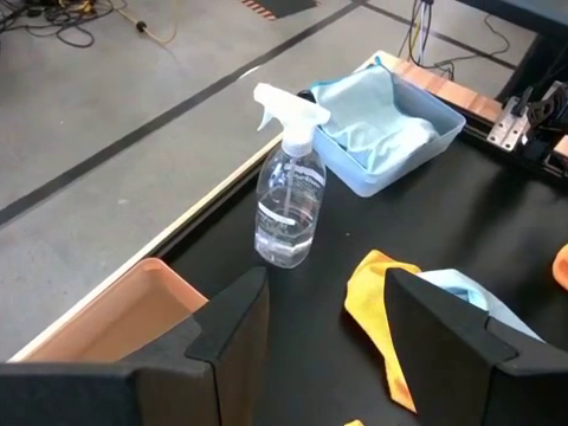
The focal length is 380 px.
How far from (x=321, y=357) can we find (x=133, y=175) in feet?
4.966

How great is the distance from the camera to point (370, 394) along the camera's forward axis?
456mm

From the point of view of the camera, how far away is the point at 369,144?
620 mm

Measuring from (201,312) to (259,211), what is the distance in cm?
41.4

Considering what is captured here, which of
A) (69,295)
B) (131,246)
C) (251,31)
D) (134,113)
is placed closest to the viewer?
(69,295)

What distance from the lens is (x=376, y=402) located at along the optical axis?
1.477 ft

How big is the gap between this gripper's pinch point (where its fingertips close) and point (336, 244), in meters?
0.480

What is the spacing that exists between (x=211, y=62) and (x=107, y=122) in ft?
2.500

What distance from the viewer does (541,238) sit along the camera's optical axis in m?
0.620

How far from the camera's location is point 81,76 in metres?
2.176

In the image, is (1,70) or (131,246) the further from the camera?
(1,70)

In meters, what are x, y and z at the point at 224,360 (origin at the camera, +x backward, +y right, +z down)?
(-0.061, -0.010, 0.024)

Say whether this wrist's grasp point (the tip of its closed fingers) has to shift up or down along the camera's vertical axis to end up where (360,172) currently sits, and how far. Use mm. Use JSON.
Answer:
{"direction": "up", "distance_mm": 85}

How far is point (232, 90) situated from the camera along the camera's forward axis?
86.76 inches

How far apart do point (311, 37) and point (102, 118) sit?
1.497 m

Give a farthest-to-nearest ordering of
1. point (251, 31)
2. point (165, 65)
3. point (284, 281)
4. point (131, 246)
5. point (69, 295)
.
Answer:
point (251, 31) → point (165, 65) → point (131, 246) → point (69, 295) → point (284, 281)

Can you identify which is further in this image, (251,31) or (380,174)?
(251,31)

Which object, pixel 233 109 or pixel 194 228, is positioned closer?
pixel 194 228

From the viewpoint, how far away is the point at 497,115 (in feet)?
2.634

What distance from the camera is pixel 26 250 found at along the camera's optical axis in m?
1.491

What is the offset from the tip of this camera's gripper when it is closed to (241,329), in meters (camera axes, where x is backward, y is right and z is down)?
(0.038, -0.021, 0.002)

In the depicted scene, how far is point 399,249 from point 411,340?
1.719 ft

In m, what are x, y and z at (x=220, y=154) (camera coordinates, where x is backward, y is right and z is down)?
(-1.879, -0.307, -0.285)

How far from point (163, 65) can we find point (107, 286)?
2142 millimetres

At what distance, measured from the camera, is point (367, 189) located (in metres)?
0.629

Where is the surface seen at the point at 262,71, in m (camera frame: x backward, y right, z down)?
(-2.347, -0.132, -0.862)

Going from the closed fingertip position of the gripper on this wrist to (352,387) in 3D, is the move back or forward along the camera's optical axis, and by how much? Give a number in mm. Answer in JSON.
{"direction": "forward", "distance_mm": 350}
